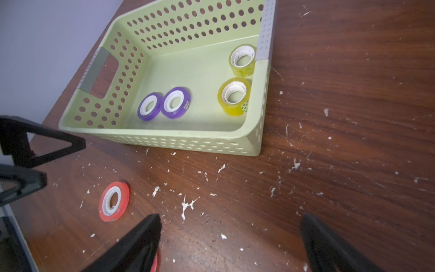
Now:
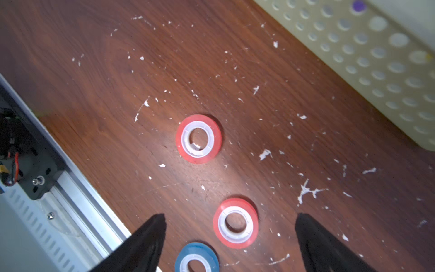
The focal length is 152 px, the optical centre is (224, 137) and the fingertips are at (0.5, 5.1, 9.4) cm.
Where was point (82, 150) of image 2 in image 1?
[44, 250]
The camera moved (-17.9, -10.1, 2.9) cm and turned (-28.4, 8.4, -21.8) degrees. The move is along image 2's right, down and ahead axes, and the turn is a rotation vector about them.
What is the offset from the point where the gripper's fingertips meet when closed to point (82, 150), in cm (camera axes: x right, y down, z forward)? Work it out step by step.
In image 1: (44, 250)
Lens distortion: small
Corrected for the turn = (44, 250) rotated by (28.4, -8.4, 21.8) degrees = (-10, 93)
Shift in x = -10 - 82 = -92 px
Pixels from centre = -10 - 224 = -234 px
Depth = (focal length * move right - pixels from centre * move ahead) / shift = (152 * (-17.9) - (-234) * 2.9) / (-92) = (-2720.8 - (-678.6)) / (-92) = -2042.2 / (-92) = 22.2 cm
Right of the camera = (x - centre x) * depth / focal length = (82 - 224) * 22.2 / 152 = -20.7 cm
Down from the camera = (y - centre y) * depth / focal length = (150 - 137) * 22.2 / 152 = 1.9 cm
Offset = (right, down, depth) - fingertips = (-20.7, 1.9, 22.2) - (0.5, 5.1, 9.4) = (-21.2, -3.2, 12.8) cm
Between the fingers? no
